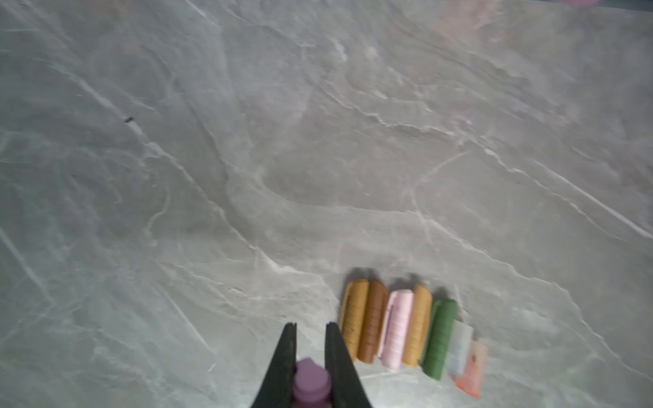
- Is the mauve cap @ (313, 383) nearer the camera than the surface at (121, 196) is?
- yes
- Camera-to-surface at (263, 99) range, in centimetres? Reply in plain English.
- The distance between the lens and the surface at (263, 99) is 21.6 cm.
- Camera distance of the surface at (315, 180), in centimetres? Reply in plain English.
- In camera coordinates, the surface at (315, 180) has a depth of 20.5 cm.
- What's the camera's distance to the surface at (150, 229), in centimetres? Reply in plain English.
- The range from the camera to the surface at (150, 229) is 19.1 cm.
